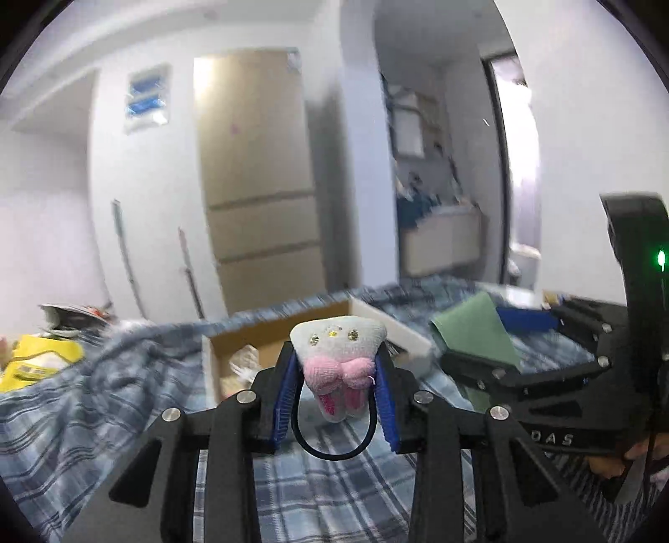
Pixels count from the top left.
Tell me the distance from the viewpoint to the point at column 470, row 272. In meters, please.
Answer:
I'd say 2.108 m.
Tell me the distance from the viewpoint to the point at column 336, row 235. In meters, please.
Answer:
I'd say 1.686 m.
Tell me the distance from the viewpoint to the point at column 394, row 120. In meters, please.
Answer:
I'd say 1.669 m.
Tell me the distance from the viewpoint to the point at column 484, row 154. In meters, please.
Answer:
I'd say 1.629 m.
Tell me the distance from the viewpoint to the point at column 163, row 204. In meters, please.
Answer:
I'd say 1.320 m.
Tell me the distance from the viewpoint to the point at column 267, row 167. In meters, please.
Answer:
I'd say 1.061 m.
